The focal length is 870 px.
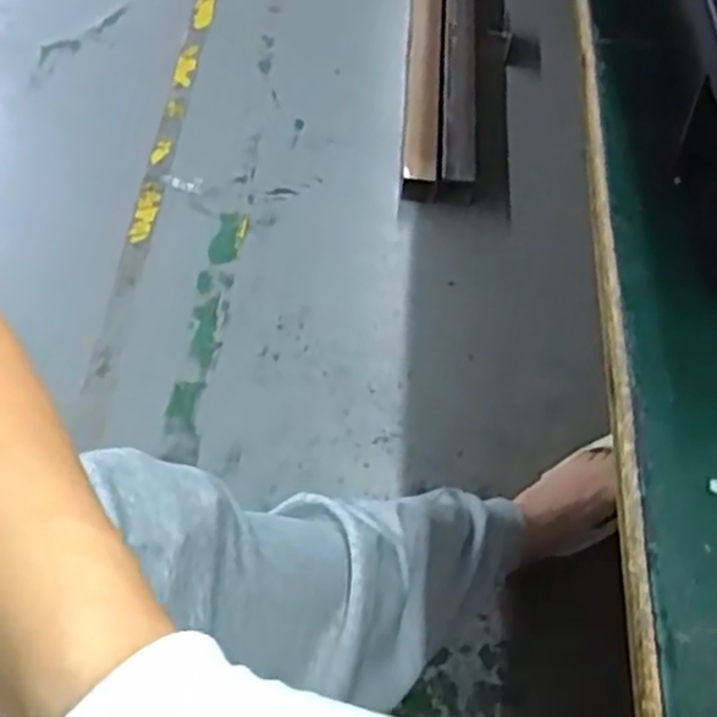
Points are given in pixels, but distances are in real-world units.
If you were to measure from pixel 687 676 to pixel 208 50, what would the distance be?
4.409ft

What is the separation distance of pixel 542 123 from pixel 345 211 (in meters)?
0.342

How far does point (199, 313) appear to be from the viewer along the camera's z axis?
3.896 feet

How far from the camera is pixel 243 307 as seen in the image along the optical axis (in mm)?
1189

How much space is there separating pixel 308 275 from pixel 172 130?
1.142ft

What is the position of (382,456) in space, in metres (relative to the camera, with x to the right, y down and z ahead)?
(0.031, 0.121, 1.078)

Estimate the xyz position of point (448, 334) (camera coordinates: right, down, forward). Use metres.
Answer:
(0.124, -0.033, 1.187)

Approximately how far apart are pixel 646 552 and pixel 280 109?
1.189 meters

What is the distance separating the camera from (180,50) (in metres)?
1.428

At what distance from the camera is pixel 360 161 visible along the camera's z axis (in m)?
1.308

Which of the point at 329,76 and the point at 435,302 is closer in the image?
the point at 435,302

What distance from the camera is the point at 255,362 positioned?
1.141 meters

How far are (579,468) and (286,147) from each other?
2.189ft

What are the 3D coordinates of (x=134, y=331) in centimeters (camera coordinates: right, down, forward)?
(-29.8, -3.6, 118.1)

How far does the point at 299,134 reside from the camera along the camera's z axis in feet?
4.378

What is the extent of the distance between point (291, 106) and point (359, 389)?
1.612ft

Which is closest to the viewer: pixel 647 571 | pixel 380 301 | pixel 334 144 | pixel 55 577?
pixel 55 577

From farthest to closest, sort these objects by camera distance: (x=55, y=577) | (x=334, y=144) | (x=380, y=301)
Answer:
(x=334, y=144) → (x=380, y=301) → (x=55, y=577)

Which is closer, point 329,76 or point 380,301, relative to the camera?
point 380,301

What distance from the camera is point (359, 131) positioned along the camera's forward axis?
133.2 centimetres

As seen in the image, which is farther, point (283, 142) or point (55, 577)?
point (283, 142)

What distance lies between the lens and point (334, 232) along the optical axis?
126.8 cm

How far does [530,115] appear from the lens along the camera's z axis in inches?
53.95
